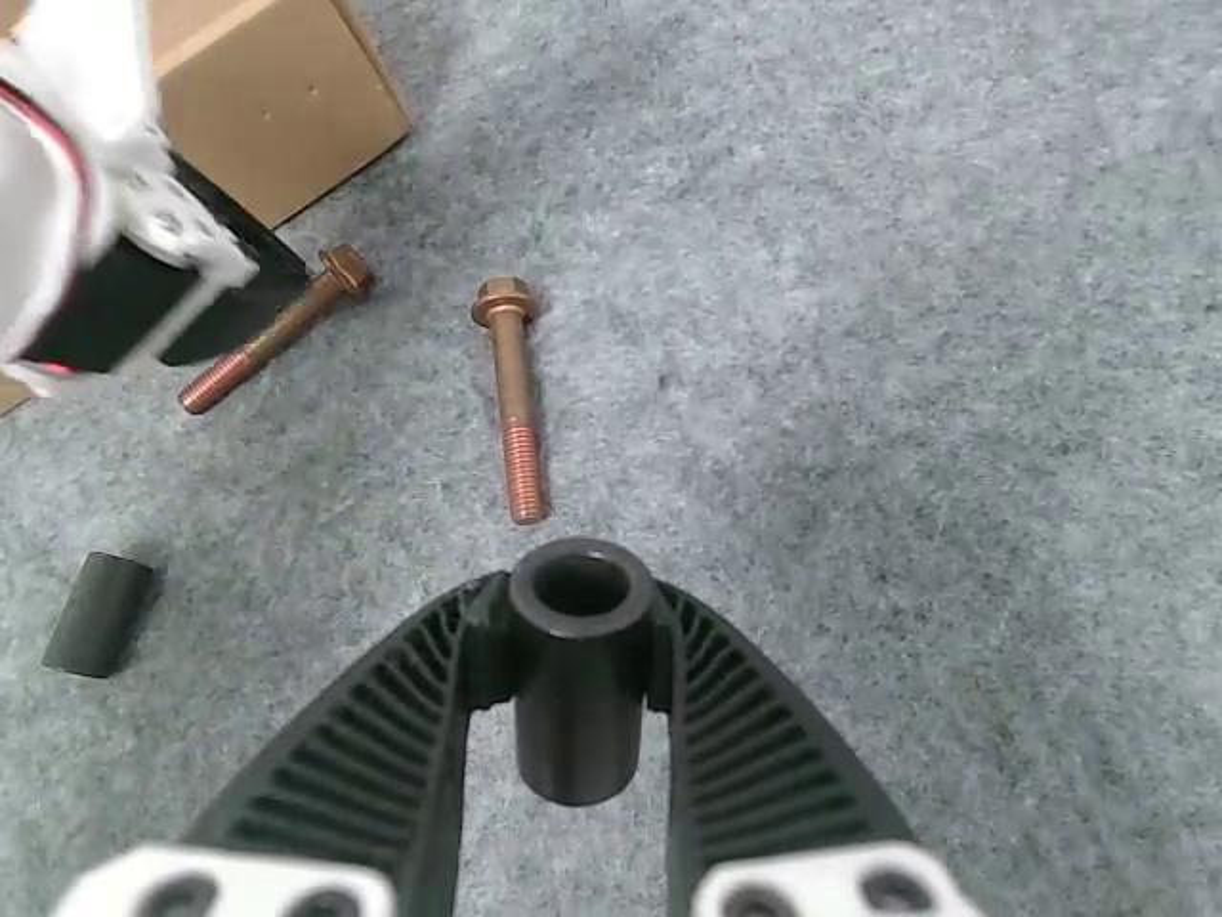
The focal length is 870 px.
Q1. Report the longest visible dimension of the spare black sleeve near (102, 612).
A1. Looks like 3.4 centimeters.

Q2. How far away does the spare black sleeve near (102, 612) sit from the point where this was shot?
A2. 24.4 centimeters, roughly.

